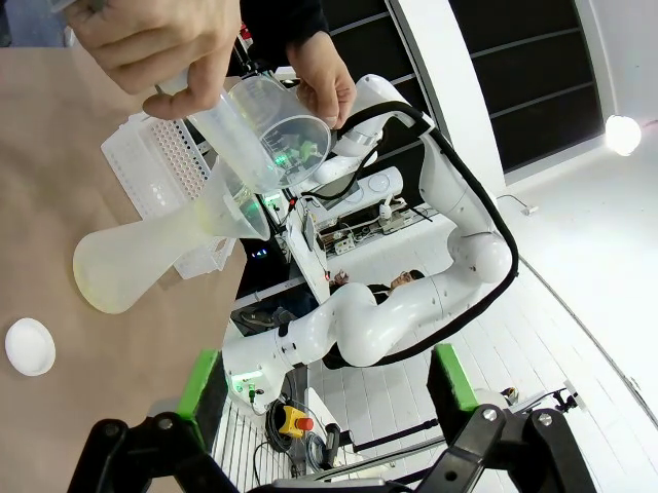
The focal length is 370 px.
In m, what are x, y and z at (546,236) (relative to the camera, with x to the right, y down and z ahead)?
(2.451, -0.183, 3.660)

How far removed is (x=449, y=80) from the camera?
4.214 meters

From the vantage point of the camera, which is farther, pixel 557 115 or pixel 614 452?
pixel 557 115

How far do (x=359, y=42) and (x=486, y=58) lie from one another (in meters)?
1.735

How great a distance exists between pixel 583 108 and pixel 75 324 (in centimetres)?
651.4

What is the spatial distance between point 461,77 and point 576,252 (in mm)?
2575

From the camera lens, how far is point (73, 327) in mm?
327

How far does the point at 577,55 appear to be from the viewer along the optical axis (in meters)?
4.171

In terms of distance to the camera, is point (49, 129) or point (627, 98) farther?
point (627, 98)

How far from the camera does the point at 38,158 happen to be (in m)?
0.343

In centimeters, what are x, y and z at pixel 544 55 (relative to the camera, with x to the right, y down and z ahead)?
(313.6, -285.0, 417.9)

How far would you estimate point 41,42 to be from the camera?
145.3 cm

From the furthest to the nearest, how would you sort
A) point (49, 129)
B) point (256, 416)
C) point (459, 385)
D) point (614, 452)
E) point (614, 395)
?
point (614, 395) → point (614, 452) → point (256, 416) → point (49, 129) → point (459, 385)

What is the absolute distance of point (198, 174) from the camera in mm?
725

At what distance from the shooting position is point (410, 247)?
15.534 feet

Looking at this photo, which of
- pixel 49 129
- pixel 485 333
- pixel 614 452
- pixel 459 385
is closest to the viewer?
pixel 459 385

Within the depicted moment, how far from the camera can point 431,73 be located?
4173mm

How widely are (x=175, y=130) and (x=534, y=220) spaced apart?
14.220 feet

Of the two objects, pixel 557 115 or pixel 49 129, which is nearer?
pixel 49 129

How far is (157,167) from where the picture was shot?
0.502 metres

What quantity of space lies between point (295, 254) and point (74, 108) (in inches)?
61.58

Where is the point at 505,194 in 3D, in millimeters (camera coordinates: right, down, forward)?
(2444, -804, 4665)

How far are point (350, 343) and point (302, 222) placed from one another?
174.4 cm
